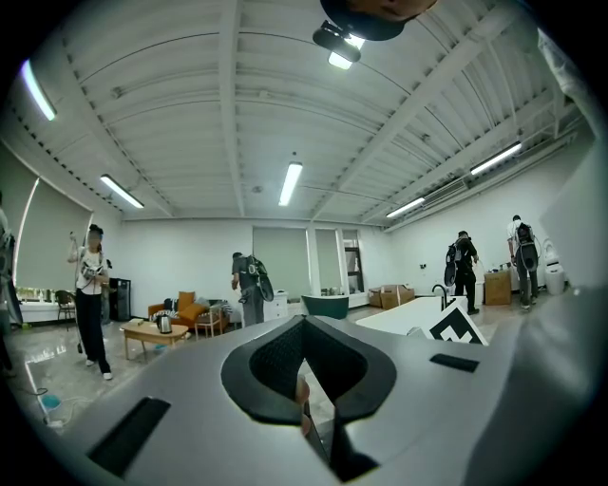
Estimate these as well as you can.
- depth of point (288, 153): 6.3 ft
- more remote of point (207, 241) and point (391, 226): point (391, 226)
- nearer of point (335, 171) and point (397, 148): point (397, 148)
